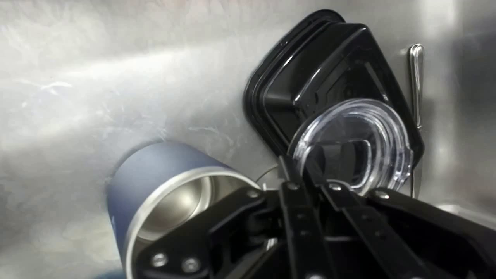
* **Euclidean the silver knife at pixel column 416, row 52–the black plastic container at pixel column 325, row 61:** 0.186 m.
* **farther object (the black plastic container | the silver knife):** The silver knife.
